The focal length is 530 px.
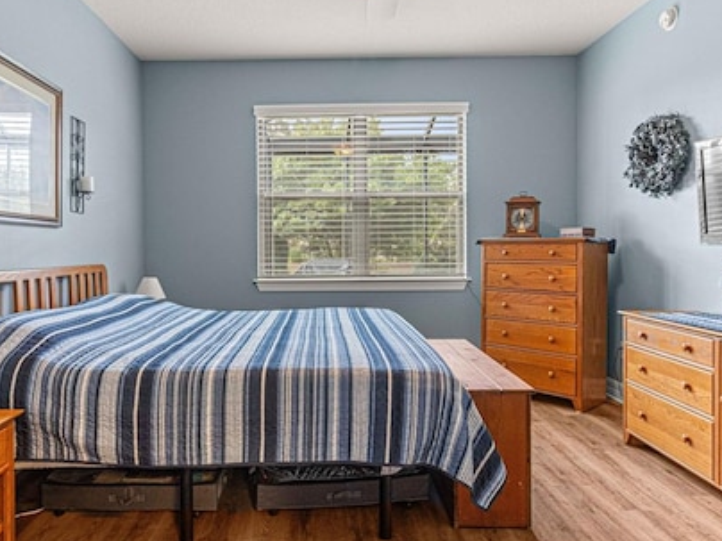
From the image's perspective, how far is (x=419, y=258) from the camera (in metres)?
4.63

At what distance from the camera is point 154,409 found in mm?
1880

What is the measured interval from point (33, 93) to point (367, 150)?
263 cm

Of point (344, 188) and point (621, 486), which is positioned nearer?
point (621, 486)

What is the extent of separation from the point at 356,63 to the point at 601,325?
9.34ft

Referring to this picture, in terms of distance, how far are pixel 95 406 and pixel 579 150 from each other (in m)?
4.25

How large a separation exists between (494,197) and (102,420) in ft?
12.0

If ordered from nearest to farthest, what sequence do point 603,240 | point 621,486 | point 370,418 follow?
point 370,418, point 621,486, point 603,240

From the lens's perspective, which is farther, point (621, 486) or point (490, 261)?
point (490, 261)

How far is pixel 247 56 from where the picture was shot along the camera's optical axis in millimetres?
4285

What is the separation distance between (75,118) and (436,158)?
2844 millimetres

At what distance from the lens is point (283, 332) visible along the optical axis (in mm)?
2671

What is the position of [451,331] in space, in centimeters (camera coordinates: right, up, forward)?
(76, -51, 466)

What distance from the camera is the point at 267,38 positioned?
3913 millimetres

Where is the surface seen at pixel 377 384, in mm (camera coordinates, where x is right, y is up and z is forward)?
(54, -416, 1969)

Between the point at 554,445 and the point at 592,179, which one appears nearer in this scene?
the point at 554,445

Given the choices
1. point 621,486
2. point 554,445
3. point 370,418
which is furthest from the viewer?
point 554,445

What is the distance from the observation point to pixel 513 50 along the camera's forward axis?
441cm

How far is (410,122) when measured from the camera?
4.53 meters

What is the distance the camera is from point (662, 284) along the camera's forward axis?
144 inches

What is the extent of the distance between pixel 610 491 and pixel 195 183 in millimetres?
3654

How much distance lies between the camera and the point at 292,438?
1933 millimetres

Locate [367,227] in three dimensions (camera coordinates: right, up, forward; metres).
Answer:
(0.04, 0.38, 4.58)
